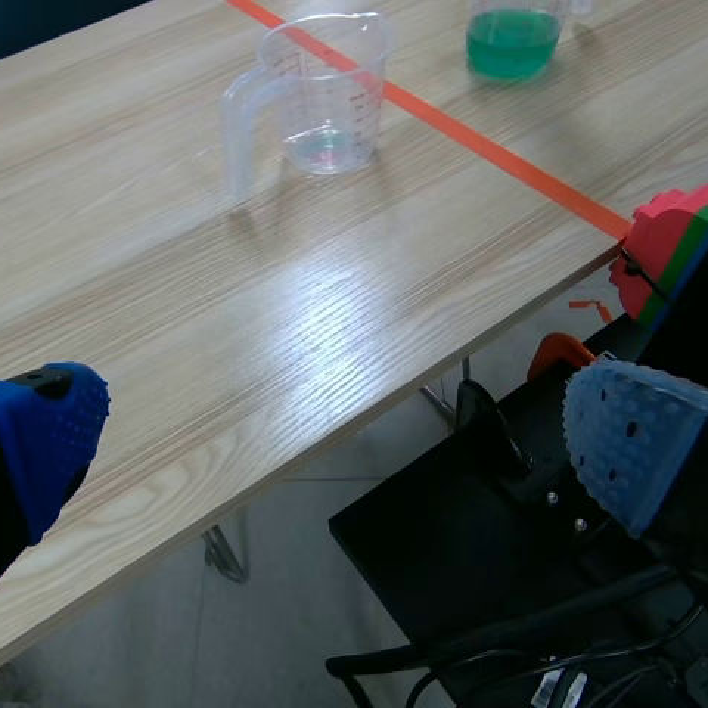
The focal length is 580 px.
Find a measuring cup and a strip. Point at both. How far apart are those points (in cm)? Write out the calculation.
Measuring cup: pixel (326, 139), depth ≈ 41.9 cm
Strip: pixel (602, 217), depth ≈ 39.0 cm
Difference in the image plane ≈ 19.6 cm
Depth difference = 41.9 - 39.0 = 2.9 cm
Distance = sqrt(difference in the image plane^2 + depth difference^2) = sqrt(19.6^2 + 2.9^2) = 19.8 cm
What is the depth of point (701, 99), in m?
0.454
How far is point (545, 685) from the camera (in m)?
0.416
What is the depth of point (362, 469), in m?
1.078
